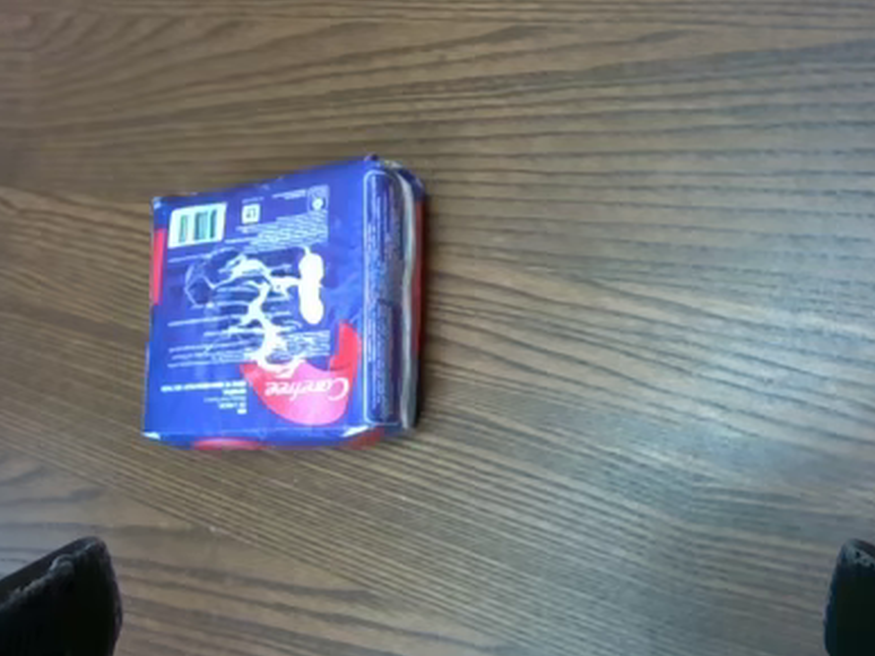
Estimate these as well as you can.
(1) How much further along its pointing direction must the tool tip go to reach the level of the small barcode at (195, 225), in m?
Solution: The small barcode at (195, 225): 0.257 m.
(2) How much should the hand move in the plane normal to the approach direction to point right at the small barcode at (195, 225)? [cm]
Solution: It's 13.0 cm to the left and 3.5 cm down in the gripper's frame.
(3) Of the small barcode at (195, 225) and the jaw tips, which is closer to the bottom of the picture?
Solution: The jaw tips are nearer the bottom of the picture than the small barcode at (195, 225).
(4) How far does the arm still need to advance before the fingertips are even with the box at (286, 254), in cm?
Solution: 22.8 cm ahead.
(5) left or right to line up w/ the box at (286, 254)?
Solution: Left, I think.
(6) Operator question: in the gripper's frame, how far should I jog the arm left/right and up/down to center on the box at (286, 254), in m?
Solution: The alignment correction needed for the box at (286, 254) in the end effector's frame is 0.081 m to the left and 0.039 m down.
